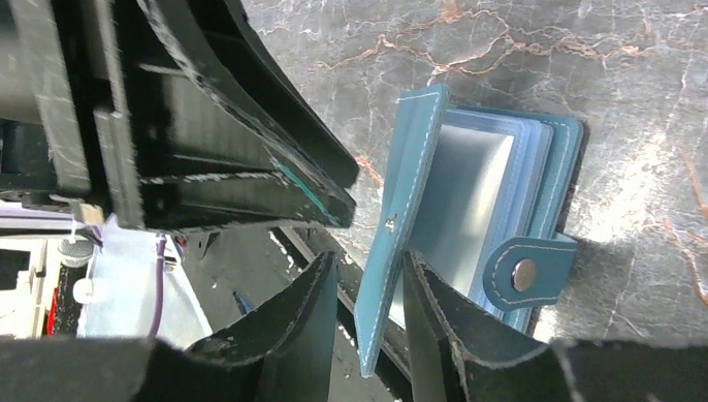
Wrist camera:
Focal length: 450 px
closer to viewer pixel <212, 282> vs pixel <634, 210>: Pixel <634, 210>.
pixel <619, 48>/pixel <439, 302> farther from lens: Pixel <619, 48>.
pixel <233, 185> depth estimate: 174 millimetres.
depth to pixel <87, 252>: 724 millimetres.
pixel <381, 49> distance from lens: 241 millimetres.
true distance pixel <212, 282> to pixel <439, 302>: 311 millimetres.
